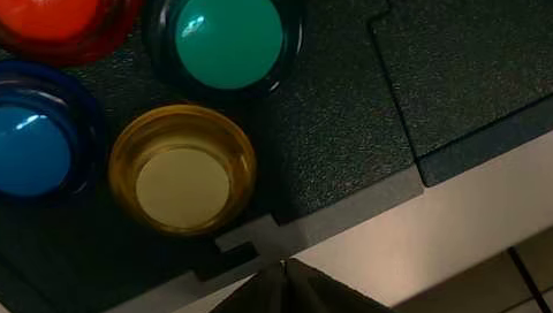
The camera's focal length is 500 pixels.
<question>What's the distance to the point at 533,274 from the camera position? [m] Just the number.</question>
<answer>0.407</answer>
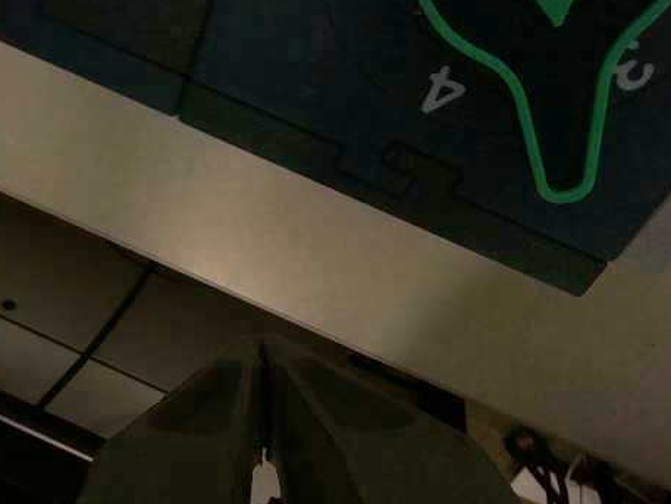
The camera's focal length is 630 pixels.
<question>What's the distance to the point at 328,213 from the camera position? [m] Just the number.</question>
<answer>0.246</answer>
